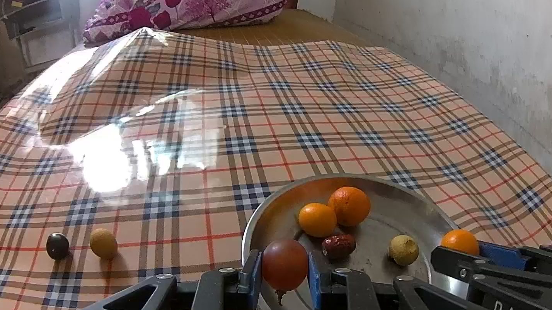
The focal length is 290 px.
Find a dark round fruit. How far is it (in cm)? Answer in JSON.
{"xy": [58, 246], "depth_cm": 20.5}
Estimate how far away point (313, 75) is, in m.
0.602
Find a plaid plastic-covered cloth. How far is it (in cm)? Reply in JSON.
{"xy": [152, 136], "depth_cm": 37.5}
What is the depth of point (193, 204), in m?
0.292
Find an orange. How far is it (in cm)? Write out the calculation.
Location: (350, 203)
Opposite edges: (340, 187), (360, 222)
Apparent span = √((360 − 340)² + (222 − 187)²) = 40 px
Actual span ≈ 3.9 cm
Distance = focal length × actual span ÷ apparent span = 290 × 3.9 ÷ 40 = 28.3 cm
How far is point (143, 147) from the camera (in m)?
0.355
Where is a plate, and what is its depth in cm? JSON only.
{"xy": [397, 210], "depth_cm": 29.7}
